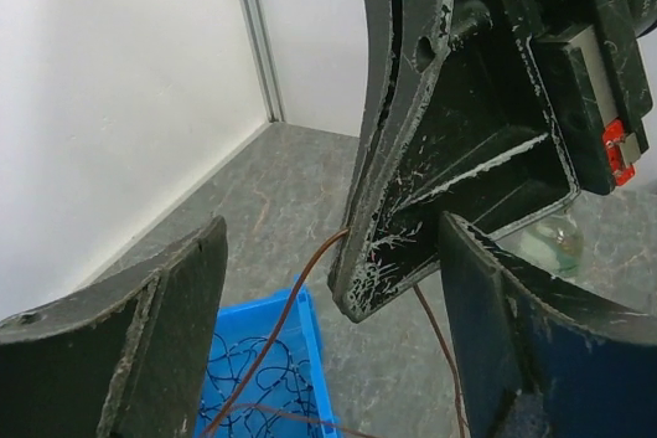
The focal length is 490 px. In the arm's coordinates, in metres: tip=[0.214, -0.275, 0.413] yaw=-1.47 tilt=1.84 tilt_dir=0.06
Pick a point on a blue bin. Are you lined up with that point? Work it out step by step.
Blue bin: at (288, 382)
Going straight down, the gripper lands at: (333, 241)
Gap right in the image ~ -0.112 m
Gap up in the image ~ 0.192 m, after correcting for the viewing angle (in raw pixels, the point is below the landing spot)
Image right, in the arm's axes = (cos(yaw), sin(yaw)) = (cos(-1.47), sin(-1.47)) = (0.101, -0.995)
Image up, in the arm's axes = (-sin(yaw), cos(yaw)) = (0.995, 0.101)
Move = gap right * image right + gap up * image up = -0.112 * (0.101, -0.995) + 0.192 * (0.995, 0.101) = (0.180, 0.131) m
Target = tip + move = (0.214, -0.275) + (0.180, 0.131) = (0.394, -0.144) m
Distance to move = sqrt(0.180**2 + 0.131**2) = 0.223 m
Lined up (within 0.02 m)? 0.223 >= 0.02, so no
